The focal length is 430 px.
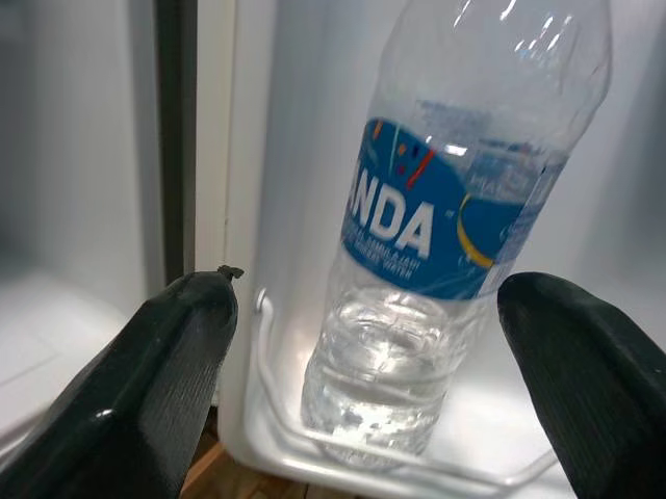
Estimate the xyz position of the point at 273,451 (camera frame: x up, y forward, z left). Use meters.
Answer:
(-0.088, 0.184, 0.027)

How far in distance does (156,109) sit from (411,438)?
18.5 centimetres

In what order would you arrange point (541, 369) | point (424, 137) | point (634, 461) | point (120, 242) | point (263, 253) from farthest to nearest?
point (120, 242) > point (263, 253) > point (424, 137) > point (541, 369) > point (634, 461)

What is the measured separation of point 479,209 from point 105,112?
17.5 centimetres

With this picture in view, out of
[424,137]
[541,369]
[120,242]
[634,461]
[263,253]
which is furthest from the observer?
[120,242]

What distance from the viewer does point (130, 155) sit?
0.659 ft

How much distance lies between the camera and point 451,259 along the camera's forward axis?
0.13 m

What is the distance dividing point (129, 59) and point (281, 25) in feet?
0.30

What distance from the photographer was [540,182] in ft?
0.40

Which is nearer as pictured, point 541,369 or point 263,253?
point 541,369

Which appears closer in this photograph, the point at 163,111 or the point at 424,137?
the point at 424,137

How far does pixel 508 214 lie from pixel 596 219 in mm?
102

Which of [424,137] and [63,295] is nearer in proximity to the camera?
[424,137]

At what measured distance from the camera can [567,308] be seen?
7.8cm

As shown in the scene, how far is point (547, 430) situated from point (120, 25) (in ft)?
0.67

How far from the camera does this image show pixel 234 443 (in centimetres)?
18.6

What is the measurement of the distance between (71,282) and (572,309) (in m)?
0.30

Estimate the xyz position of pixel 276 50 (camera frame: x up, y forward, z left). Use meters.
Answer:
(0.060, 0.126, 0.018)

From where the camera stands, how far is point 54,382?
22.7 centimetres

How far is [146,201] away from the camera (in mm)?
213

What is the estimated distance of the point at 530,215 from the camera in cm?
12.4

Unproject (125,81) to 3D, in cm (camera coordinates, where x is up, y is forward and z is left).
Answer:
(7.4, 18.6, 9.2)

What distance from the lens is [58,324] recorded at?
0.26 metres
